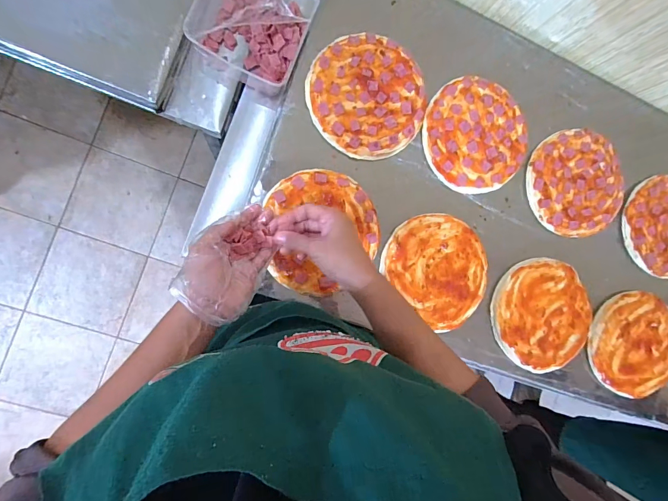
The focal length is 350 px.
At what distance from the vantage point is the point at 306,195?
0.561 meters

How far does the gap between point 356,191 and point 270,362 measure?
405 mm

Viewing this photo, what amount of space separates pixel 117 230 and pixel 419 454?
4.289ft

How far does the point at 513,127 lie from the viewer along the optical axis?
0.647 m

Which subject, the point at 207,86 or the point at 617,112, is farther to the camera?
the point at 617,112

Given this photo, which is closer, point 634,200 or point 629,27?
point 629,27

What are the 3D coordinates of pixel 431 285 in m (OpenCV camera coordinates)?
(0.168, 0.061, 0.608)

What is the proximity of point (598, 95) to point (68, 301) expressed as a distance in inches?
61.88

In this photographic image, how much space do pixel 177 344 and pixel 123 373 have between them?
5.7 centimetres

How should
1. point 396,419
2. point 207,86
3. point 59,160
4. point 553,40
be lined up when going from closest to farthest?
point 396,419, point 207,86, point 553,40, point 59,160

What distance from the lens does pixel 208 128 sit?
583 millimetres

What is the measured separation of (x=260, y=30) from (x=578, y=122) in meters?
0.616

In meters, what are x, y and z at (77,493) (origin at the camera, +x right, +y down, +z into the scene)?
(-0.140, 0.132, 0.186)

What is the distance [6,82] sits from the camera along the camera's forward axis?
1.168 m

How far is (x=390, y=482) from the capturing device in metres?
0.175

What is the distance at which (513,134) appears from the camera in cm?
64.7

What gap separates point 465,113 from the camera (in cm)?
62.2

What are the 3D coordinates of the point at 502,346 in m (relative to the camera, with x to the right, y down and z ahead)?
(0.307, 0.176, 0.643)

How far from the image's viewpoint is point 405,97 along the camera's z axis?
596mm

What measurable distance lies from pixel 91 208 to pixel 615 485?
1746 millimetres

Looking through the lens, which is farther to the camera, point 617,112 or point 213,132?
point 617,112

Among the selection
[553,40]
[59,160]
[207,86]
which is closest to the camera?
[207,86]

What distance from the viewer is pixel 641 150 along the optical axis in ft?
2.515
